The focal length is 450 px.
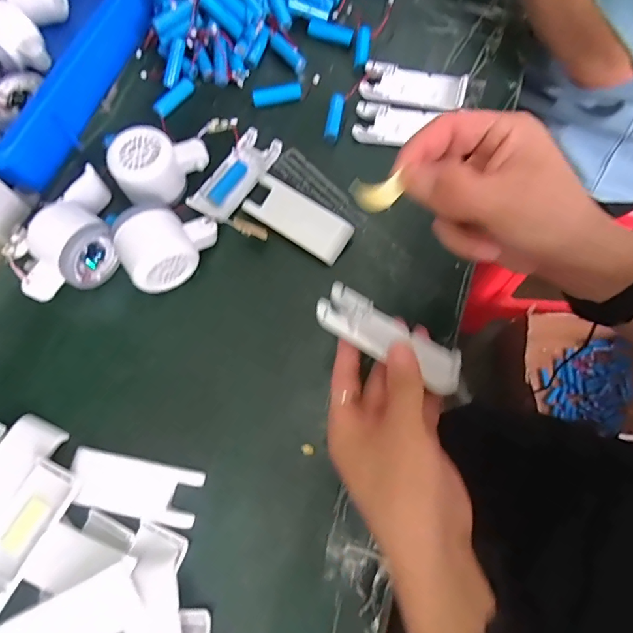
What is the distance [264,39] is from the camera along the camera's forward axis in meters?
0.499

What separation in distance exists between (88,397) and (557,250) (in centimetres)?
36.3

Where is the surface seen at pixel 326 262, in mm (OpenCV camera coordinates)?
(9, -48, 400)

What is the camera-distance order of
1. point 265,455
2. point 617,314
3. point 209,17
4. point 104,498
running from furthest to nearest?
point 209,17 > point 265,455 > point 104,498 > point 617,314

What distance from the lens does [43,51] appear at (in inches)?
18.59

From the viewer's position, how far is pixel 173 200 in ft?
1.399

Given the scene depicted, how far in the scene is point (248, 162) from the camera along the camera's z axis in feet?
1.455

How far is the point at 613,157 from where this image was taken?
1.878 ft

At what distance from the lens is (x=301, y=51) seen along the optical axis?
48.6 centimetres

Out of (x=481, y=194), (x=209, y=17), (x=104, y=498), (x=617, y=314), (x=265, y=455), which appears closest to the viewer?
(x=481, y=194)

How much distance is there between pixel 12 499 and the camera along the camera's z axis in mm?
329

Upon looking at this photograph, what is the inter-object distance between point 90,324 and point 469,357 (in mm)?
946

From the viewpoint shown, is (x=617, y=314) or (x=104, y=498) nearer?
(x=617, y=314)

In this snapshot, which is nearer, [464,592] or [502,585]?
[464,592]

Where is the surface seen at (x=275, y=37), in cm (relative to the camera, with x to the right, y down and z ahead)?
(-4.5, -30.5, 49.5)

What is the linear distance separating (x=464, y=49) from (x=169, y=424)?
502mm

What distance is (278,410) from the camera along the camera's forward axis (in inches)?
15.87

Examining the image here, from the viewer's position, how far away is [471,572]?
25.1cm

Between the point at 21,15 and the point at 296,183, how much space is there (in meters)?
0.344

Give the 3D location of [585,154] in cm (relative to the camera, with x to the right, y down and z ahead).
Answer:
(34.5, -20.8, 58.2)

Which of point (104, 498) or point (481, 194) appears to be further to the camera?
point (104, 498)

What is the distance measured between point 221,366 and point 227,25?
0.350 m

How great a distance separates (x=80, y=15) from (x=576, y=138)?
0.625m
